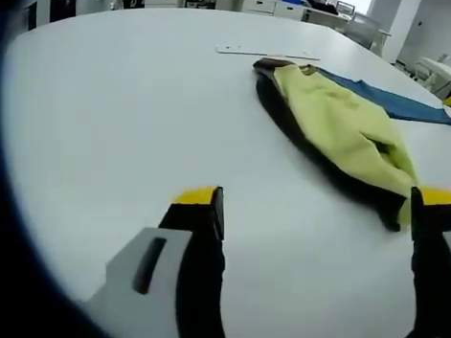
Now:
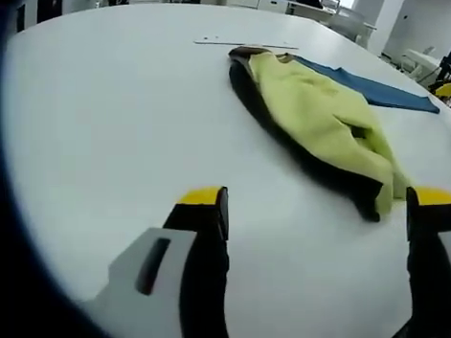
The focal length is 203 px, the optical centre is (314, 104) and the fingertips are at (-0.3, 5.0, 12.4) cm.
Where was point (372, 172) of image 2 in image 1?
[397, 188]
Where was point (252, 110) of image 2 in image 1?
[281, 125]
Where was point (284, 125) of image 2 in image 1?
[315, 141]
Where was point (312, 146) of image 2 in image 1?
[342, 163]
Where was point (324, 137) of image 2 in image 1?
[353, 154]
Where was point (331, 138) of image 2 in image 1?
[360, 154]
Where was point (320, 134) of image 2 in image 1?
[350, 151]
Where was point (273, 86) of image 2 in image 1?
[300, 100]
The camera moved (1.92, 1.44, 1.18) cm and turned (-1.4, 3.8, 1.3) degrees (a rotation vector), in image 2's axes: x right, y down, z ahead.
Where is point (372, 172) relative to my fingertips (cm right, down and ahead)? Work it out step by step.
In image 1: (397, 188)
Lens distortion: too large to triangulate
Depth ≈ 17.3 cm
Right of the camera ≈ 5.3 cm
Down from the camera ≈ 6.3 cm
Offset = (right, down, depth) - fingertips = (5.3, 6.3, 17.3) - (-0.3, 5.0, 12.4) = (5.6, 1.3, 4.9) cm
Would the fingertips close on that exact spot? no
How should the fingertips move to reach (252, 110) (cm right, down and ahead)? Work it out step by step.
In image 1: (281, 125)
Lens distortion: too large to triangulate
Depth ≈ 26.3 cm
Right of the camera ≈ -8.4 cm
Down from the camera ≈ 0.8 cm
Offset = (right, down, depth) - fingertips = (-8.4, 0.8, 26.3) - (-0.3, 5.0, 12.4) = (-8.1, -4.2, 13.9) cm
Would the fingertips close on that exact spot? no
